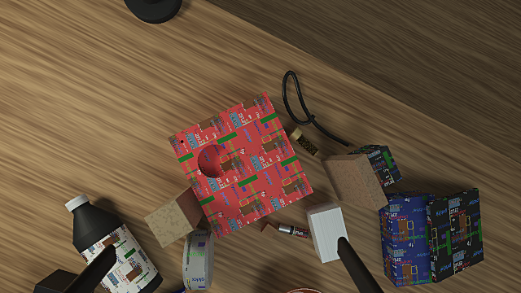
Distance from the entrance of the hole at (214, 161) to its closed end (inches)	0.8
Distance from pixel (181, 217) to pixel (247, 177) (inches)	4.4
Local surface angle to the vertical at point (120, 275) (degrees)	74
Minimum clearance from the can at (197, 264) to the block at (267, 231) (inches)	3.1
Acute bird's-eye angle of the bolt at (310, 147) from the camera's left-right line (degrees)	41
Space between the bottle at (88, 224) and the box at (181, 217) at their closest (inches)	2.6
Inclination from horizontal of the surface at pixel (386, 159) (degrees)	0
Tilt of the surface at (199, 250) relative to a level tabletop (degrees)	38
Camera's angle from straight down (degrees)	3
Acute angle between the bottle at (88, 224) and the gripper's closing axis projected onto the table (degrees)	57
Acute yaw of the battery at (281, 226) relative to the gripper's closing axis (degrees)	15
